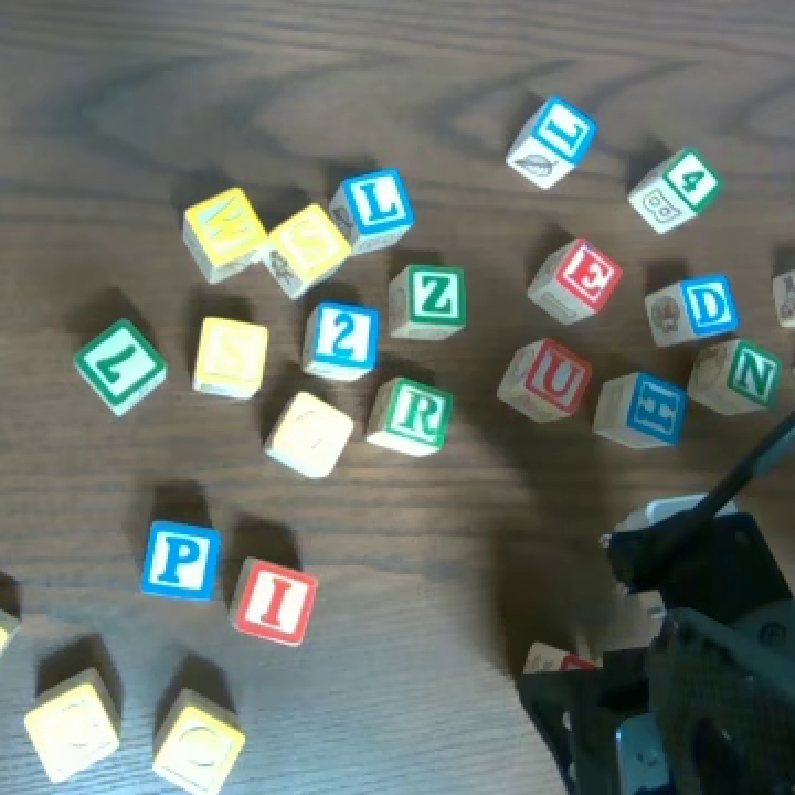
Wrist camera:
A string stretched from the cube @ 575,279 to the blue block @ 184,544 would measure 23.6 cm.
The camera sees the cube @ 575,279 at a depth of 36.9 cm.
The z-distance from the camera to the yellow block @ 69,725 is 29.1 cm.
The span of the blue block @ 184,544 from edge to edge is 3.0 cm.
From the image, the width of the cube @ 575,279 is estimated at 3.7 cm.
